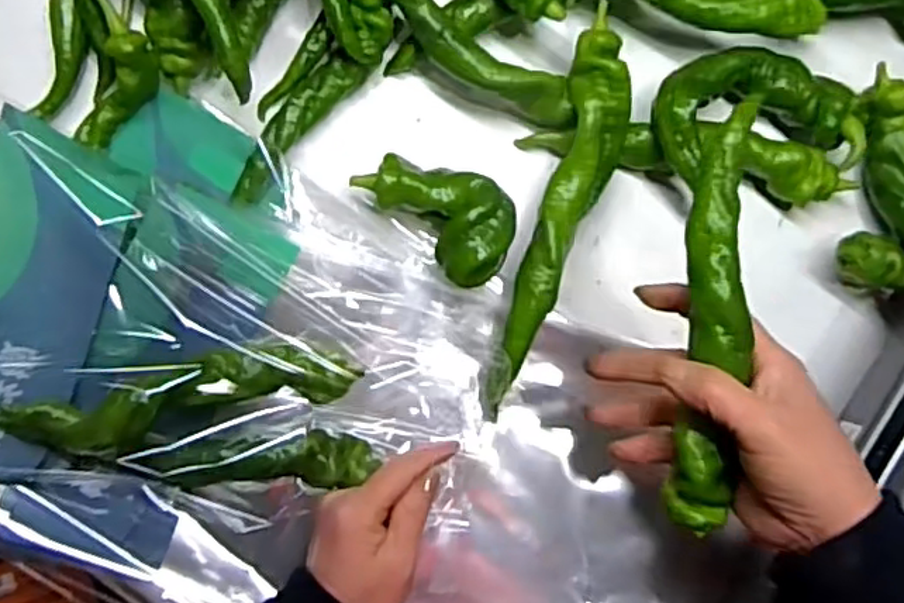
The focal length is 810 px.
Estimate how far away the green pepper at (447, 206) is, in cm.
55.4
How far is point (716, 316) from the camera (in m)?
0.40
